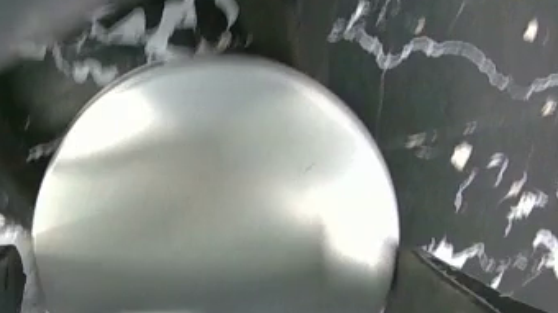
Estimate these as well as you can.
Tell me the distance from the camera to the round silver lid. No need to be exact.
Approx. 142 mm
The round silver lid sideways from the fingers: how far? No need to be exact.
Right by 2 mm
